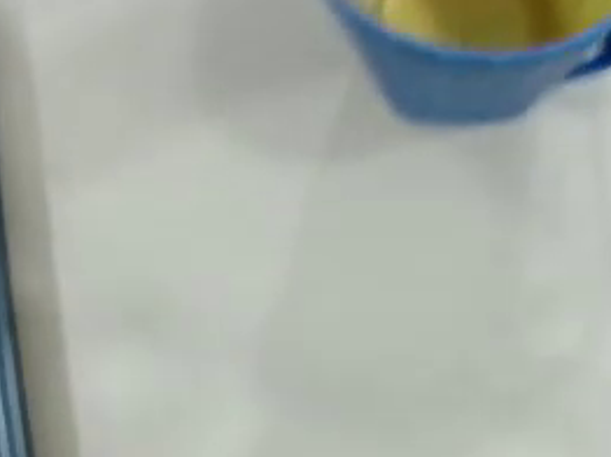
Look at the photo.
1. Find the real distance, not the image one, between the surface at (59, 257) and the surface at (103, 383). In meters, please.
0.047 meters.
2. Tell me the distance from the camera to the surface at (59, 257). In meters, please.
0.287 meters.
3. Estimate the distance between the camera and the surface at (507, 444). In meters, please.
0.262 meters.
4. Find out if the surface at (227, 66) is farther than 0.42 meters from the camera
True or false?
False.
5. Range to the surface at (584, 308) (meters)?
0.262 meters.
